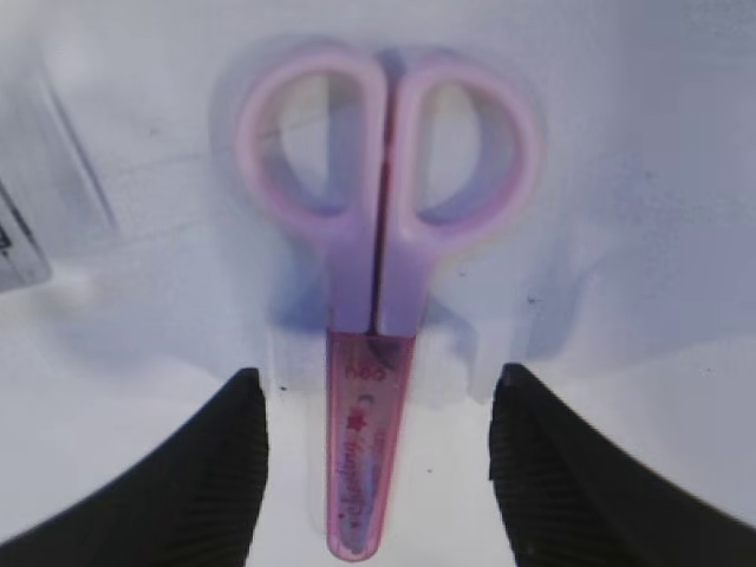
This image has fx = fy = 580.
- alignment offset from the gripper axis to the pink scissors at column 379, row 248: Right by 1 mm; up by 30 mm
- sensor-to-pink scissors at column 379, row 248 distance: 111 mm
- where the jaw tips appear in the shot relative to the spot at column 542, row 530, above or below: Above
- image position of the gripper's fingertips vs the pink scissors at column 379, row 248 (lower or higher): Lower
